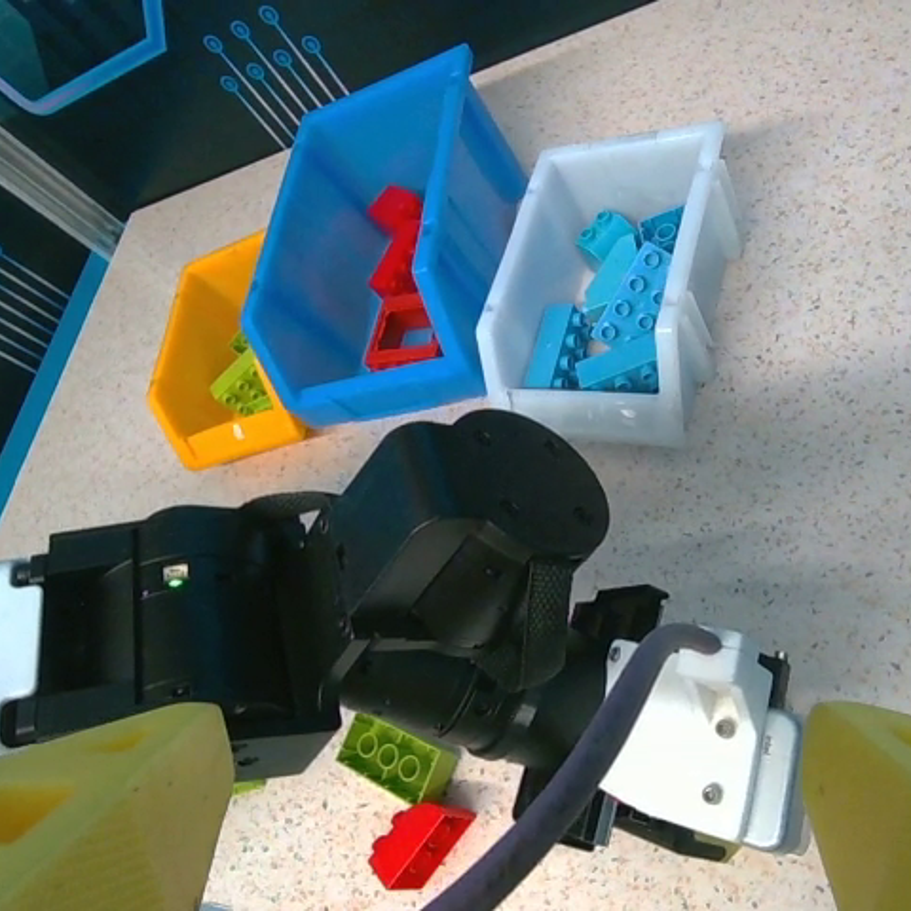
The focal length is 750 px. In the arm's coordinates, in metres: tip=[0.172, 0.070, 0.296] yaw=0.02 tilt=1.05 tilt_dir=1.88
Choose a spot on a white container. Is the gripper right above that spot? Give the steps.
White container: at (653, 171)
Spot straight below the gripper: (819, 841)
Gap right in the image ≈ -0.013 m
Gap up in the image ≈ 0.365 m
Image right, in the arm's axes = (cos(yaw), sin(yaw)) = (cos(0.02), sin(0.02)) = (1.000, 0.020)
Image up, in the arm's axes = (-sin(yaw), cos(yaw)) = (-0.020, 1.000)
Move = gap right × image right + gap up × image up = -0.013 × (1.000, 0.020) + 0.365 × (-0.020, 1.000) = (-0.020, 0.365) m
Goal = tip + move = (0.172, 0.070) + (-0.020, 0.365) = (0.152, 0.435) m
Length of the move = √((-0.020)² + 0.365²) = 0.366 m
Lined up (within 0.02 m)? 0.366 ≥ 0.02, so no
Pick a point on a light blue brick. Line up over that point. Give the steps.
Light blue brick: at (560, 346)
Spot straight below the gripper: (819, 841)
Gap right in the image ≈ -0.090 m
Gap up in the image ≈ 0.275 m
Image right, in the arm's axes = (cos(yaw), sin(yaw)) = (cos(0.02), sin(0.02)) = (1.000, 0.020)
Image up, in the arm's axes = (-sin(yaw), cos(yaw)) = (-0.020, 1.000)
Move = gap right × image right + gap up × image up = -0.090 × (1.000, 0.020) + 0.275 × (-0.020, 1.000) = (-0.096, 0.273) m
Goal = tip + move = (0.172, 0.070) + (-0.096, 0.273) = (0.076, 0.343) m
Length of the move = √((-0.096)² + 0.273²) = 0.289 m
Lined up to begin with (within 0.02 m)? 0.289 ≥ 0.02, so no
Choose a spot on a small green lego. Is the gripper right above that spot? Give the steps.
Small green lego: at (391, 758)
Spot straight below the gripper: (819, 841)
Gap right in the image ≈ -0.213 m
Gap up in the image ≈ 0.047 m
Image right, in the arm's axes = (cos(yaw), sin(yaw)) = (cos(0.02), sin(0.02)) = (1.000, 0.020)
Image up, in the arm's axes = (-sin(yaw), cos(yaw)) = (-0.020, 1.000)
Move = gap right × image right + gap up × image up = -0.213 × (1.000, 0.020) + 0.047 × (-0.020, 1.000) = (-0.214, 0.043) m
Goal = tip + move = (0.172, 0.070) + (-0.214, 0.043) = (-0.042, 0.113) m
Length of the move = √((-0.214)² + 0.043²) = 0.218 m
Lined up (within 0.02 m)? 0.218 ≥ 0.02, so no
